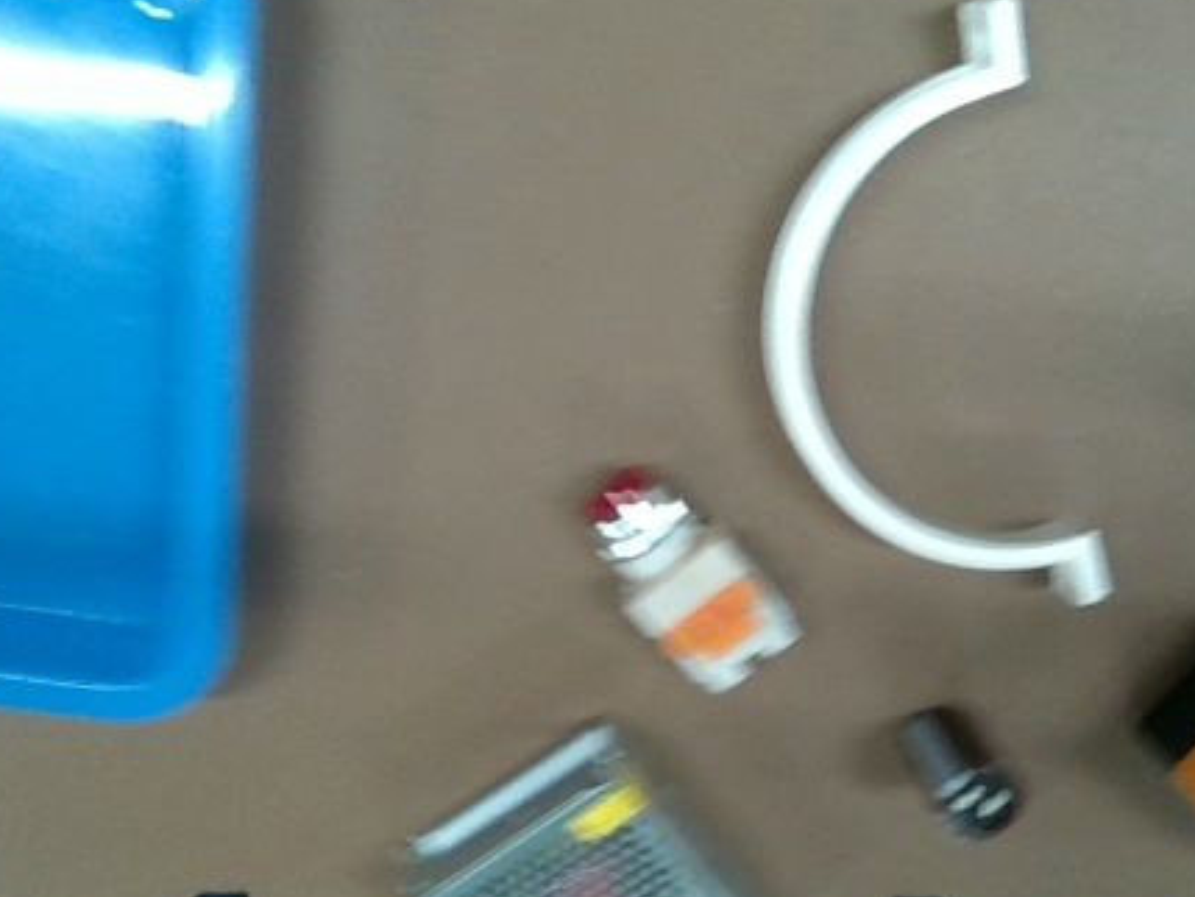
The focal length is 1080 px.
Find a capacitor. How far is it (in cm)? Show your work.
Location: (956, 770)
Edge pixels: (911, 717), (1003, 828)
Span in pixels = sqrt((1003 - 911)^2 + (828 - 717)^2) = 144 px
Physical span ≈ 5.2 cm
Depth = focal length * physical span / span in pixels = 1080 * 5.2 / 144 = 39.0 cm
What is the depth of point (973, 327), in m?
0.36
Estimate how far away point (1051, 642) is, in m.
0.40
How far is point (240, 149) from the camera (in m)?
0.32
